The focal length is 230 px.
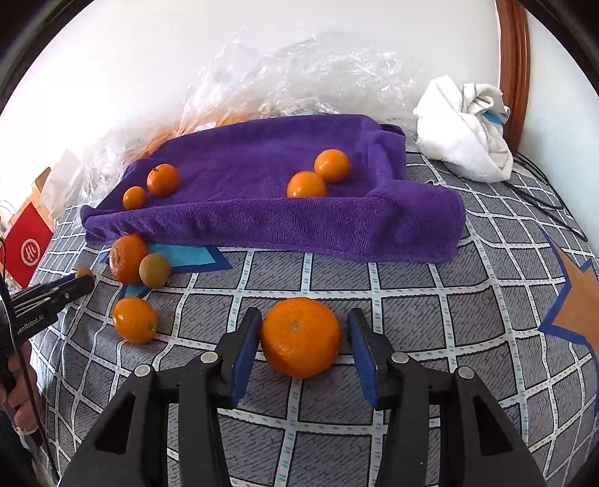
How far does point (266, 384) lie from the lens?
106 millimetres

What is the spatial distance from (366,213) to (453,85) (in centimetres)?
26.3

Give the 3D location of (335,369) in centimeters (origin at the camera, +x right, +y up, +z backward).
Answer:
(1.6, -5.9, -10.8)

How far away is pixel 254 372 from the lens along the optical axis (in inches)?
4.36

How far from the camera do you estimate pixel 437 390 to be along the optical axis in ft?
0.198

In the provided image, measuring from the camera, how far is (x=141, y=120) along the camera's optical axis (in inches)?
15.78

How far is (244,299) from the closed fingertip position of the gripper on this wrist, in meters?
0.042

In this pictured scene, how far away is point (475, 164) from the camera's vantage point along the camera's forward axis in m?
0.180

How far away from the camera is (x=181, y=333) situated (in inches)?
5.11

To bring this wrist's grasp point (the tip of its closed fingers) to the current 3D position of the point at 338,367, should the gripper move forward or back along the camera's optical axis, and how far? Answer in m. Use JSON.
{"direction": "back", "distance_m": 0.021}

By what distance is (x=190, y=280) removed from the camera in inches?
6.27

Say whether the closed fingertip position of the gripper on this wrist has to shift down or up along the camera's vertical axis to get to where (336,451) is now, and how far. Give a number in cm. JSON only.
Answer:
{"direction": "down", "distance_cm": 5.6}

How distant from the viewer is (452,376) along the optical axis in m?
0.064

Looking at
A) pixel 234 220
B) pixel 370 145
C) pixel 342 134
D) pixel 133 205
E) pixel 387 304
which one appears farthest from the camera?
pixel 342 134

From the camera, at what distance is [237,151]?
0.975 feet

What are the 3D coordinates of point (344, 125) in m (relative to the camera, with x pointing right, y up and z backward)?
(0.054, 0.172, -0.269)

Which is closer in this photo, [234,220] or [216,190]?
[234,220]

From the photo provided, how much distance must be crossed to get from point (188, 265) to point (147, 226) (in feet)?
0.200

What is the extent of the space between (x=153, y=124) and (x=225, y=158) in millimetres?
350

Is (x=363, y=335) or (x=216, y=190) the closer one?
(x=363, y=335)

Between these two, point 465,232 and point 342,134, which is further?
point 342,134

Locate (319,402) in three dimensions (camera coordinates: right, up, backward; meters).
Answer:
(0.008, -0.073, -0.097)

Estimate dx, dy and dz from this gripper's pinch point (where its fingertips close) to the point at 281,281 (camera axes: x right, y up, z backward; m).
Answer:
(-0.015, 0.019, -0.019)

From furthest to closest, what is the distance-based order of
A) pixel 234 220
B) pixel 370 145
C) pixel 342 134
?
pixel 342 134
pixel 370 145
pixel 234 220

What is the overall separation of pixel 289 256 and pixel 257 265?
0.023 m

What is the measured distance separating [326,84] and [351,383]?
0.404 meters

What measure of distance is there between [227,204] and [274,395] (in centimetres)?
12.4
